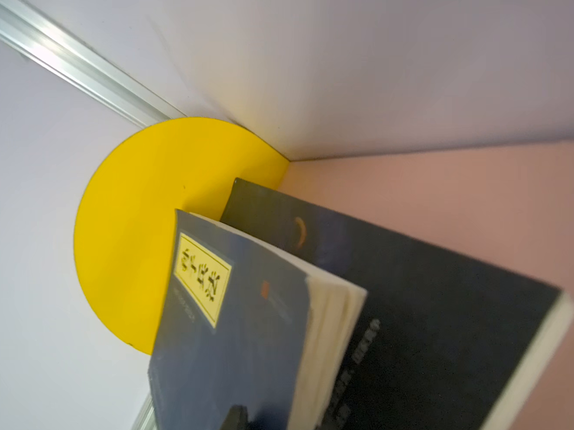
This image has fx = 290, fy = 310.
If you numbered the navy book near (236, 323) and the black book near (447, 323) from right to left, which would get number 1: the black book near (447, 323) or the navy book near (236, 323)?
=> the black book
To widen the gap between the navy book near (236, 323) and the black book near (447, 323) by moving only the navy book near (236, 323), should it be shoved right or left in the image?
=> left
